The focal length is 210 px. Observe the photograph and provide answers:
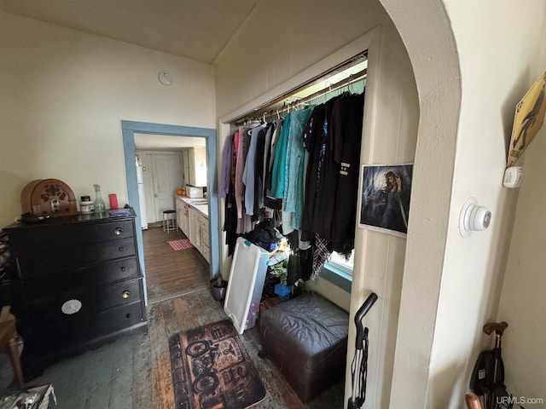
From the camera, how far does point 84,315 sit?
5.67 feet

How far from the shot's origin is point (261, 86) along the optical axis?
1606 millimetres

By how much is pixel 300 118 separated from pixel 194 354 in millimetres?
1989

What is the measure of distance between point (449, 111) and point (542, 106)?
0.48 m

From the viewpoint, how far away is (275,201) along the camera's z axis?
161 centimetres

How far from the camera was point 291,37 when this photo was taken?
128 cm

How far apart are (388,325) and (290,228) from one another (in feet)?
2.35

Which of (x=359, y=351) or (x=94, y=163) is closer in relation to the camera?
(x=359, y=351)

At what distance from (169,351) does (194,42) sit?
9.17ft

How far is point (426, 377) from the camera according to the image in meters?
0.68

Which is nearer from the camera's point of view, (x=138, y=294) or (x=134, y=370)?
(x=134, y=370)

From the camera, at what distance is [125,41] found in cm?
201

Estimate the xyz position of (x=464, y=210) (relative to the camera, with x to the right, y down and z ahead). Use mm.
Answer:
(552, 18, 617)

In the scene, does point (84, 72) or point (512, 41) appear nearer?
point (512, 41)

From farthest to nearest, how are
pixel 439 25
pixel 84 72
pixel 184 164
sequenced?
pixel 184 164 > pixel 84 72 > pixel 439 25

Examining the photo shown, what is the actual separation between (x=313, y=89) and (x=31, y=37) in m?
2.31

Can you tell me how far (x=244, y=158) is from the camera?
192cm

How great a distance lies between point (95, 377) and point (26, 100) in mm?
2232

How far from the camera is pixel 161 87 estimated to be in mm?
2227

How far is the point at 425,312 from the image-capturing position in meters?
0.66

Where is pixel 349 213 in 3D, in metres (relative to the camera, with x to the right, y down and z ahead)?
(0.36, 0.04, 1.01)

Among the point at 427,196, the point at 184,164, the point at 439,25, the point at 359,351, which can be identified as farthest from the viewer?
the point at 184,164

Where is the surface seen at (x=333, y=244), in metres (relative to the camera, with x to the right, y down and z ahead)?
(0.34, 0.23, 1.19)
